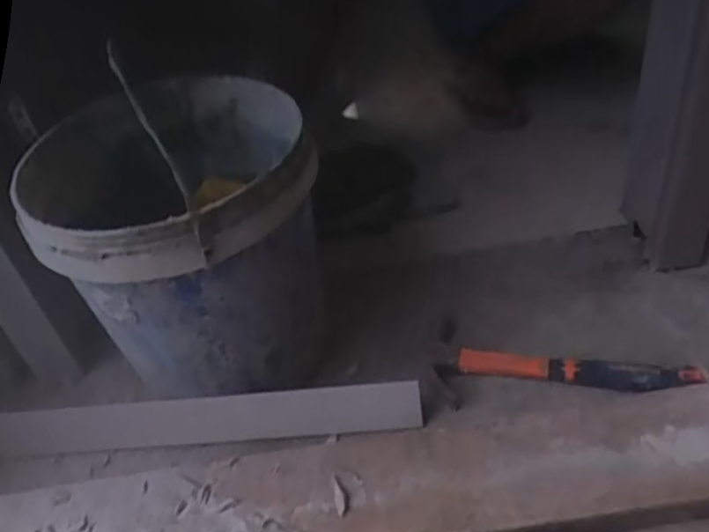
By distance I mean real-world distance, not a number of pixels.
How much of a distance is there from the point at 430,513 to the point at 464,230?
49.9cm

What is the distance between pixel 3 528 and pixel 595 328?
2.315ft

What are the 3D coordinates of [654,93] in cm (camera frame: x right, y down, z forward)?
(39.9, -22.9, 83.7)

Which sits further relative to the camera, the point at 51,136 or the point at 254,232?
the point at 51,136

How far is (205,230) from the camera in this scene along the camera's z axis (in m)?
0.550

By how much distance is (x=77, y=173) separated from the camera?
2.268ft

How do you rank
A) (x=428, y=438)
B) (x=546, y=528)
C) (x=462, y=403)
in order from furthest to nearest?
1. (x=462, y=403)
2. (x=428, y=438)
3. (x=546, y=528)

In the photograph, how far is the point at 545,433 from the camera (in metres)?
0.633

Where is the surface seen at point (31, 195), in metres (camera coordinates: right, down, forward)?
(-0.322, -0.071, 0.626)

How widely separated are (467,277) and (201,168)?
15.72 inches

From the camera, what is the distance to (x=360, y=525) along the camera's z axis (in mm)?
582

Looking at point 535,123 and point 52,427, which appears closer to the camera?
point 52,427

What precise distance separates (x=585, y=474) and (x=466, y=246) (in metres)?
0.421

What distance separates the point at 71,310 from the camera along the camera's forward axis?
0.764 metres

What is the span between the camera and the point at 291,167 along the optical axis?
1.927 feet

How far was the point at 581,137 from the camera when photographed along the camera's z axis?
118.5 centimetres

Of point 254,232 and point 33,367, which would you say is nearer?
point 254,232

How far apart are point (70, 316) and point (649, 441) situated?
0.664 m

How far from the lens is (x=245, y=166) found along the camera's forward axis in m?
0.786

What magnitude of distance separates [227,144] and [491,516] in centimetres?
51.3

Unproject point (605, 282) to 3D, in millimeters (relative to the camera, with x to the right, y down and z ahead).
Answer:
(350, 23, 877)

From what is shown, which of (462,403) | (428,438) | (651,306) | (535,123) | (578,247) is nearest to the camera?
(428,438)

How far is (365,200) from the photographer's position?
101.2cm
